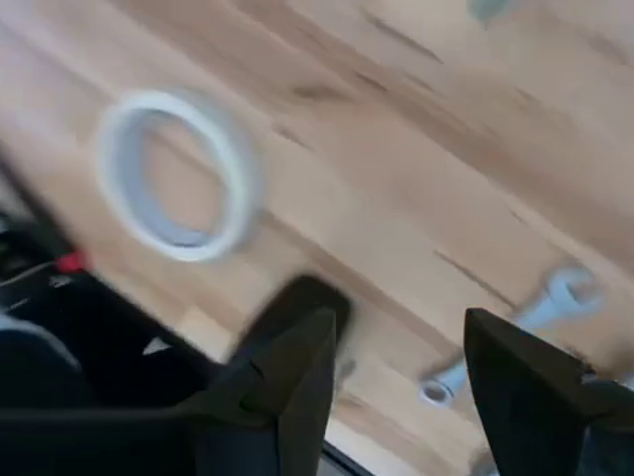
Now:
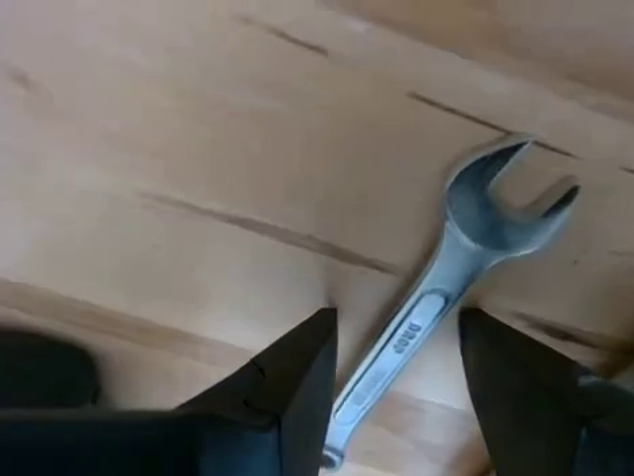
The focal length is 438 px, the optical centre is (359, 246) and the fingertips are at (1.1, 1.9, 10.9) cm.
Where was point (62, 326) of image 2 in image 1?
[343, 284]
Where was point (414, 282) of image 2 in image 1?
[519, 312]
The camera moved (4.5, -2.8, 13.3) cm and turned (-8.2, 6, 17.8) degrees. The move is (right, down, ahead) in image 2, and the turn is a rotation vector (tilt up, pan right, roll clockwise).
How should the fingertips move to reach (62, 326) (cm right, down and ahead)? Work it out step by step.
Match in image 1: (343, 284)
Lens distortion: small
Without the rotation = (343, 284) rotated by (8.2, -6, -17.8) degrees = (300, 232)
Shift in x = 300 - 62 = 238 px
Pixels from centre = 300 - 359 = -59 px
Depth = (focal length · move right - pixels from centre · move ahead) / shift = (438 · 4.5 - (-59) · 13.3) / 238 = (1971 - (-784.7)) / 238 = 2755.7 / 238 = 11.6 cm
Right of the camera = (x - centre x) · depth / focal length = (62 - 359) · 11.6 / 438 = -7.9 cm
Down from the camera = (y - centre y) · depth / focal length = (326 - 246) · 11.6 / 438 = 2.1 cm
Offset = (right, down, depth) - fingertips = (-7.9, 2.1, 11.6) - (1.1, 1.9, 10.9) = (-9.0, 0.2, 0.7) cm
Between the fingers? no
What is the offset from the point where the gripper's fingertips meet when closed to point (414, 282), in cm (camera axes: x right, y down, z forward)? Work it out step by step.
Match in image 1: (519, 312)
Lens distortion: small
Without the rotation = (519, 312) rotated by (8.2, -6, -17.8) degrees = (471, 206)
Shift in y = 206 - 282 = -76 px
Pixels from centre = 206 - 246 = -40 px
Depth = (focal length · move down - pixels from centre · move ahead) / shift = (438 · (-2.8) - (-40) · 13.3) / (-76) = (-1226.4 - (-532)) / (-76) = -694.4 / (-76) = 9.1 cm
Right of the camera = (x - centre x) · depth / focal length = (414 - 359) · 9.1 / 438 = 1.1 cm
Down from the camera = (y - centre y) · depth / focal length = (282 - 246) · 9.1 / 438 = 0.7 cm
Offset = (right, down, depth) - fingertips = (1.1, 0.7, 9.1) - (1.1, 1.9, 10.9) = (0.0, -1.2, -1.8) cm
Between the fingers? maybe
